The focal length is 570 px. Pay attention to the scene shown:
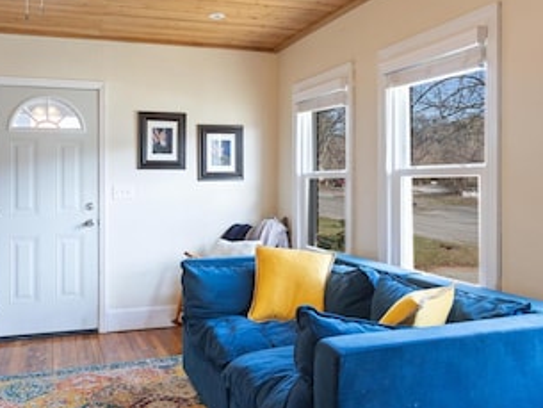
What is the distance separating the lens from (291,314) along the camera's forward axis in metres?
3.00

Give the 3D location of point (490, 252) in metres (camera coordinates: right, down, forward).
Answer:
(1.01, 0.22, 2.63)

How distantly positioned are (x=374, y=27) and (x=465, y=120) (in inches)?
37.3

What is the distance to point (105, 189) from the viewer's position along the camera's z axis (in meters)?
4.61

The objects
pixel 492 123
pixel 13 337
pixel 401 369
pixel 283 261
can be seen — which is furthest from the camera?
pixel 13 337

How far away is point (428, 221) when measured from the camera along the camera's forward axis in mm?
3251

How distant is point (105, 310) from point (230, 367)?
98.8 inches

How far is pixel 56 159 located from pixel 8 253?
82cm

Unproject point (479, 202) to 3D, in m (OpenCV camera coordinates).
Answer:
(1.02, -0.01, 2.81)

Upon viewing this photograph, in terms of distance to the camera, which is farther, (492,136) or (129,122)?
(129,122)

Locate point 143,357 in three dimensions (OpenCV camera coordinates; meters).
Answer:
(-0.91, 1.08, 3.97)

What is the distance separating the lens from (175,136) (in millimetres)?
4824

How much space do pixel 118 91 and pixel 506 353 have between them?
12.4 feet

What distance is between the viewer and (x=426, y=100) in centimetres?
325

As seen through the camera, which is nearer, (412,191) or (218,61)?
(412,191)

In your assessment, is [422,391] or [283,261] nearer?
[422,391]

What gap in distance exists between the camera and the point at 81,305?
4.58 m

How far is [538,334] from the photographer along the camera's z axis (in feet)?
5.91

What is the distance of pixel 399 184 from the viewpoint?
133 inches

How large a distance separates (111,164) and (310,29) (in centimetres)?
193

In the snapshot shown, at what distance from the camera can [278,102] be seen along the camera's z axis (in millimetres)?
5134

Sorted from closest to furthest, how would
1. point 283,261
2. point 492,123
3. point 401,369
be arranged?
point 401,369 < point 492,123 < point 283,261

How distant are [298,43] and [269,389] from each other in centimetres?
332
